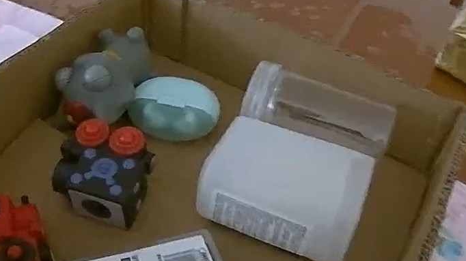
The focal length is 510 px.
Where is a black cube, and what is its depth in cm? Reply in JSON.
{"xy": [101, 174], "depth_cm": 25.2}
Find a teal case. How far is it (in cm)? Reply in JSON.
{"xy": [173, 108], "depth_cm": 31.1}
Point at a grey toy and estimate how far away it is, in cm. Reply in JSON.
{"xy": [101, 79], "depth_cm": 28.6}
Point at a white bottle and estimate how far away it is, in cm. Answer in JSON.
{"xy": [282, 188], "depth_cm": 25.2}
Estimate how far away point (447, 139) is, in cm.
31.5
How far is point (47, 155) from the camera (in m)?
0.291
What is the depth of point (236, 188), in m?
0.251
